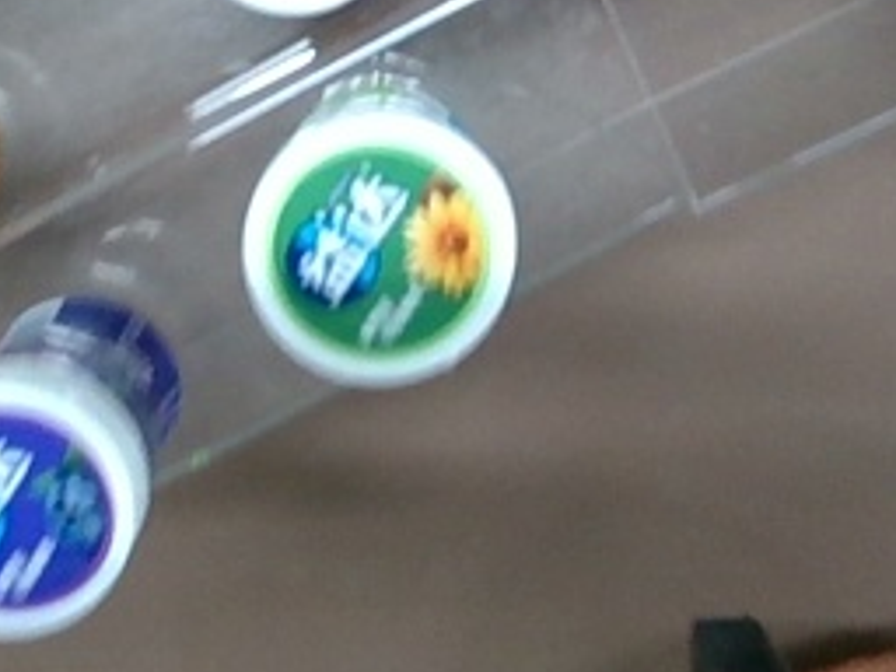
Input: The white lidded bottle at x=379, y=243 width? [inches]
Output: 2.2 inches
